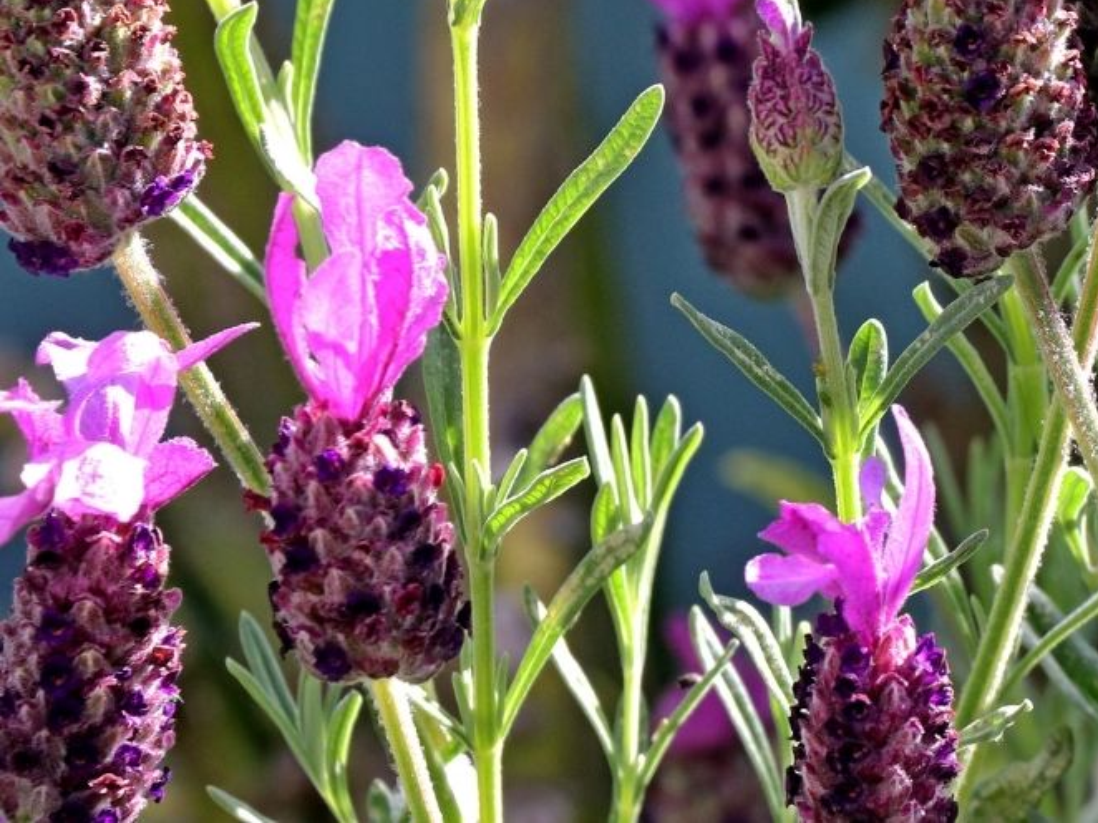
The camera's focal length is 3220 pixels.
line length the lavender flower stalk at <360, 437> to the spot at pixel <1009, 2> (centimeters) = 4.9
distance from camera to the spot at pixel <108, 394> (centimeters) = 19.6
distance from camera to the lavender flower stalk at <360, 437> (centimeters) = 20.2
the spot at pixel <43, 178> to the spot at pixel <90, 85> dist (centimeters) = 0.7
estimated depth of the spot at pixel <1009, 2> (centimeters) = 20.2
viewer distance to the spot at pixel <43, 178> (centimeters) = 20.6
